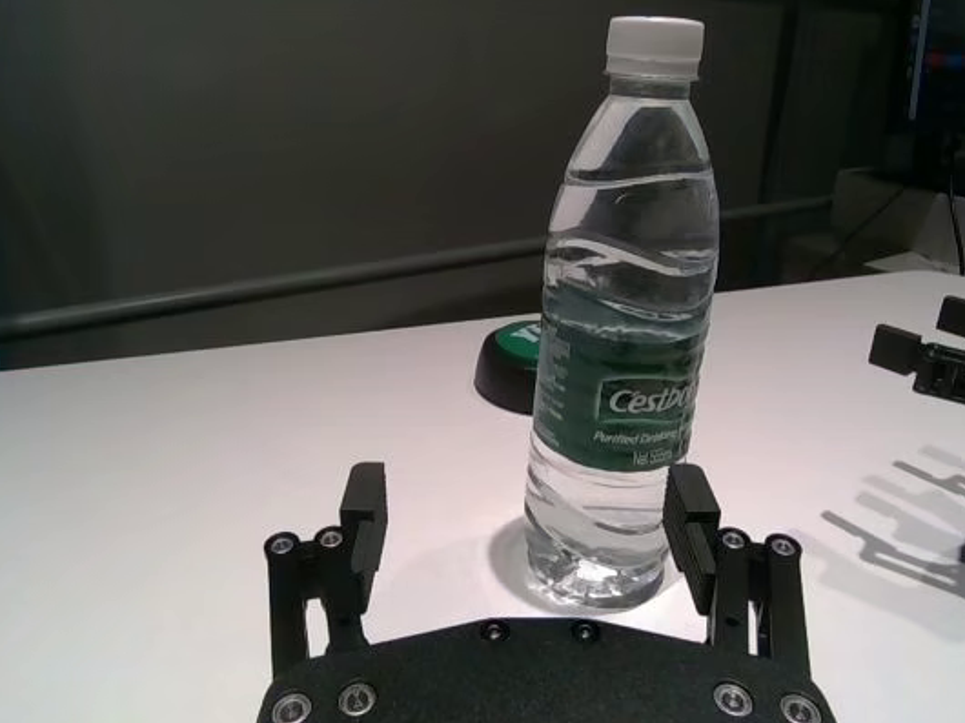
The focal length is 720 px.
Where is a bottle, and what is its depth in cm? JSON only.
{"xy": [630, 259], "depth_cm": 25.4}
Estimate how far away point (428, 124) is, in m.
1.002
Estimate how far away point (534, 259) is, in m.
1.155
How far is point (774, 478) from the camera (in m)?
0.391
